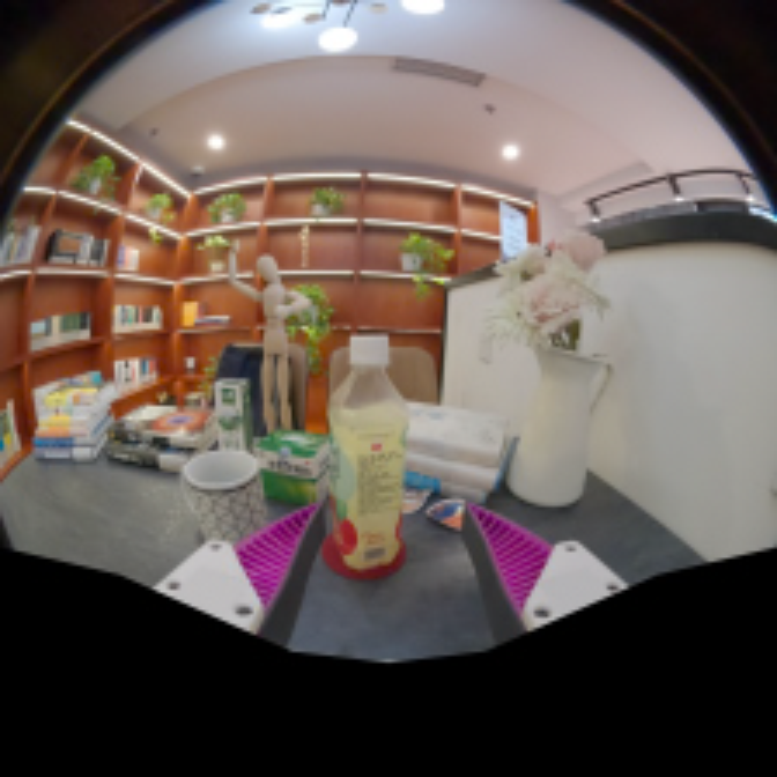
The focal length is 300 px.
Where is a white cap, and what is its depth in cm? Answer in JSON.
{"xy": [365, 348], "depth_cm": 19.9}
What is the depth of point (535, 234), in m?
2.444
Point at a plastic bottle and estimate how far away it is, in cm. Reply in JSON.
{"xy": [369, 417], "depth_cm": 19.5}
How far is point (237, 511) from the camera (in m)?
0.234
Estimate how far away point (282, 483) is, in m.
0.356
